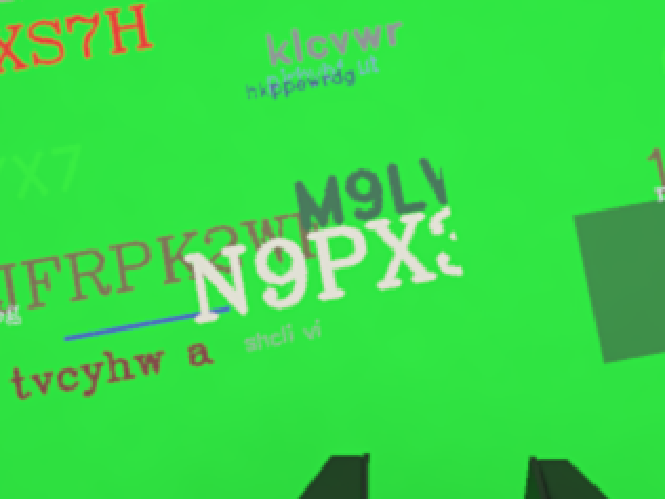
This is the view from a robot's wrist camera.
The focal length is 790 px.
> Tell me the distance between the camera and the box located at x=314, y=224. No need to be exact.
128 mm
> How far back from the lens is the spot at pixel x=66, y=57? No need to be exact.
132 mm
> camera to the spot at pixel x=649, y=165 distance pls
No need to be exact.
130 mm
> the depth at the spot at pixel x=257, y=118? No need to be exact.
131 mm
